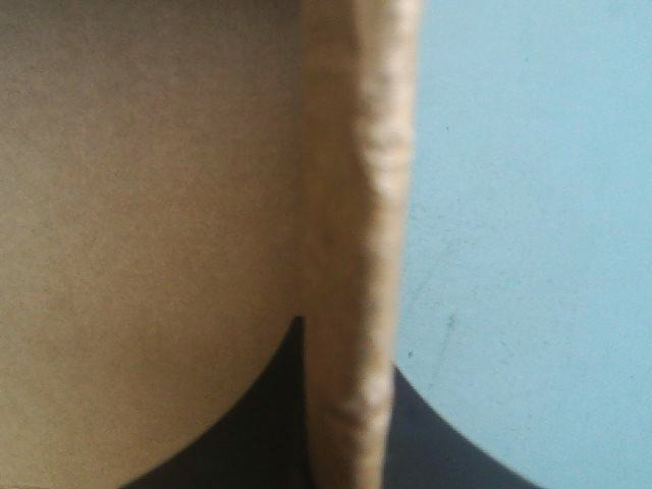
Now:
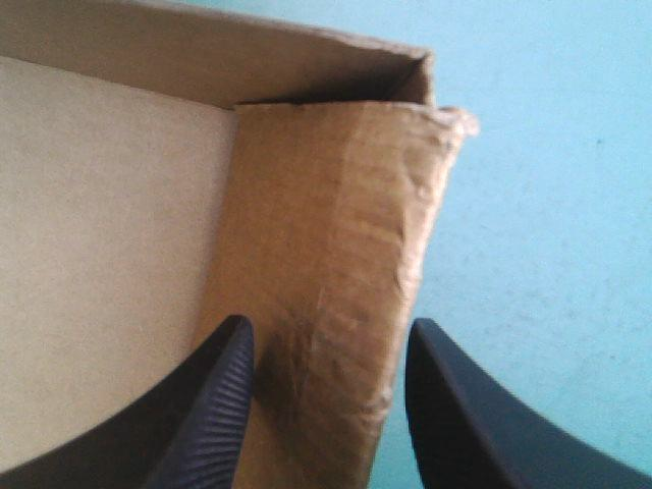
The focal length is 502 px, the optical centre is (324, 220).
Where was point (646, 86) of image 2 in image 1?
[478, 97]
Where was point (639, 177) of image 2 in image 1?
[479, 143]
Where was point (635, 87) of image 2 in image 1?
[472, 98]
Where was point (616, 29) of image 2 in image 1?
[460, 70]
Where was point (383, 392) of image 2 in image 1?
moved
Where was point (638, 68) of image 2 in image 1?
[473, 89]
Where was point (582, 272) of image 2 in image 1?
[452, 192]
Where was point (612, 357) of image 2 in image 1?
[474, 240]
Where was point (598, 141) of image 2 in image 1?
[455, 124]
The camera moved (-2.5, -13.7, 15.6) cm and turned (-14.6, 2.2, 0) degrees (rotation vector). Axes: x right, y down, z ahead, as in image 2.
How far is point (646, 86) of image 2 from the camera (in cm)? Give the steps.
In image 1: (478, 97)
Lens distortion: small
With the camera's turn undone = (478, 97) rotated by (14.6, -2.2, 0) degrees = (472, -49)
Disparity in x = 472 - 646 = -174 px
Pixels from centre = 472 - 324 = 148 px
Depth = (focal length * move right - pixels from centre * move ahead) / disparity = (502 * (-2.5) - 148 * 15.6) / (-174) = (-1255 - 2308.8) / (-174) = -3563.8 / (-174) = 20.5 cm
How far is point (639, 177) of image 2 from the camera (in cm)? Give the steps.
In image 1: (479, 143)
Lens distortion: small
With the camera's turn undone = (479, 143) rotated by (14.6, -2.2, 0) degrees = (469, 5)
Disparity in y = 5 - 177 = -172 px
Pixels from centre = 5 - 220 = -215 px
Depth = (focal length * move down - pixels from centre * move ahead) / disparity = (502 * (-13.7) - (-215) * 15.6) / (-172) = (-6877.4 - (-3354)) / (-172) = -3523.4 / (-172) = 20.5 cm
